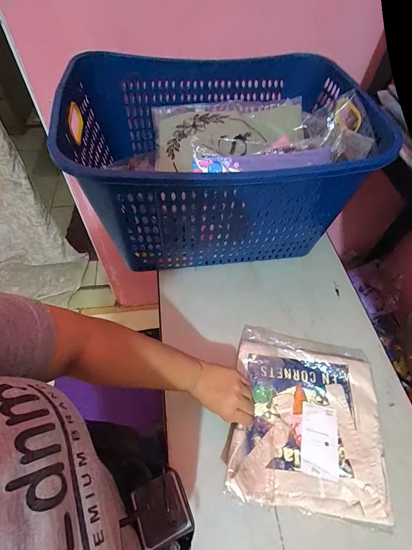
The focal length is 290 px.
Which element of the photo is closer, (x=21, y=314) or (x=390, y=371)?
(x=21, y=314)

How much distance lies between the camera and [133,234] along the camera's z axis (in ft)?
1.812

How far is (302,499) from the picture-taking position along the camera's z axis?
16.90 inches

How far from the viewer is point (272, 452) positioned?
0.465 meters

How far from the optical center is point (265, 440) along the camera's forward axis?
0.475 meters

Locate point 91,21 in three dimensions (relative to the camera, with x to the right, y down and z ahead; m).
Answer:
(-0.176, -0.389, 0.460)

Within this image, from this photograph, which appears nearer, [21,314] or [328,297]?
[21,314]

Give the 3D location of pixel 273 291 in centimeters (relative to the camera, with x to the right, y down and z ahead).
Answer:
(15.3, 3.7, 65.9)

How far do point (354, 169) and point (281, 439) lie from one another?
1.487 feet

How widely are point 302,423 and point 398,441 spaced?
0.173 m

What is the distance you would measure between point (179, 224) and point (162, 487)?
38.7 cm

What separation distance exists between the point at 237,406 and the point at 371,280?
94.7 cm

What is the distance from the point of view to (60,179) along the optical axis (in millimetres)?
1605

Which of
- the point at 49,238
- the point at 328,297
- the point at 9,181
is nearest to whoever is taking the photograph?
the point at 328,297

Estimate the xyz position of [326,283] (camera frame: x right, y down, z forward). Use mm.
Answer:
(283, 19, 677)

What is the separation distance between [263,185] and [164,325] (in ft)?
1.080

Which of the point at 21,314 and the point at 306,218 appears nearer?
the point at 21,314

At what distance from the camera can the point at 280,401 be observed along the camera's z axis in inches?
20.37

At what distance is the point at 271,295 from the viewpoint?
653 millimetres

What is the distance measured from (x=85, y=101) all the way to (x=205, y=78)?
0.946 ft

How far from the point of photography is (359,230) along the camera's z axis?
1207mm

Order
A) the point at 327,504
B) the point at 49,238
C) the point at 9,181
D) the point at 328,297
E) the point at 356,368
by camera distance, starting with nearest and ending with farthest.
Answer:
the point at 327,504, the point at 356,368, the point at 328,297, the point at 9,181, the point at 49,238

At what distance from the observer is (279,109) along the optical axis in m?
0.661
